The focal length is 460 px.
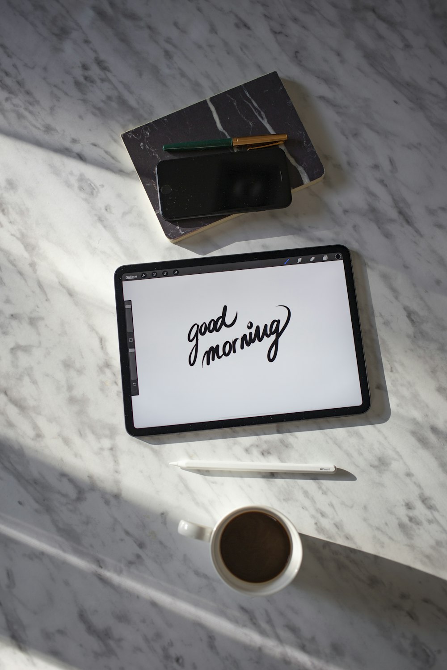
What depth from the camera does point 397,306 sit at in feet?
2.39

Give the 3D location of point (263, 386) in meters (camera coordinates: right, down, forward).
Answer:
(0.06, 0.08, 0.70)

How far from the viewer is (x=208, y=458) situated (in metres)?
0.70

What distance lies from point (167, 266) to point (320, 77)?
0.40 m

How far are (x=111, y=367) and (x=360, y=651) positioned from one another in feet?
1.79

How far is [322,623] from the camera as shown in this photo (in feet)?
2.18

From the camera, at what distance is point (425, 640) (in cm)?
66

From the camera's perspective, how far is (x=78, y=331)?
720 mm

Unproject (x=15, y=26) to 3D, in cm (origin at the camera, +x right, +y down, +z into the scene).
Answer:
(-34, -50, 76)

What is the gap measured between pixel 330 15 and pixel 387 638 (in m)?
0.97

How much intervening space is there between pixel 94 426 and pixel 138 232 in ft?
1.01

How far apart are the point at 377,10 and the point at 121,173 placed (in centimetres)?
51

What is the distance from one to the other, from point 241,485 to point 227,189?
449mm

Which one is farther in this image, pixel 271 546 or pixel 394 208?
pixel 394 208

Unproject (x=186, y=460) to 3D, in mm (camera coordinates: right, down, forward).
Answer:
(-56, 187, 690)

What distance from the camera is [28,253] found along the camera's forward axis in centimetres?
73

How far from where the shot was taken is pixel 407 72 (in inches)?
30.0

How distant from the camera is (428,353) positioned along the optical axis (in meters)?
0.72

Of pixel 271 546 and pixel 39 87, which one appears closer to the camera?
pixel 271 546

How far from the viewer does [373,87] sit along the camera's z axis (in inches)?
29.9
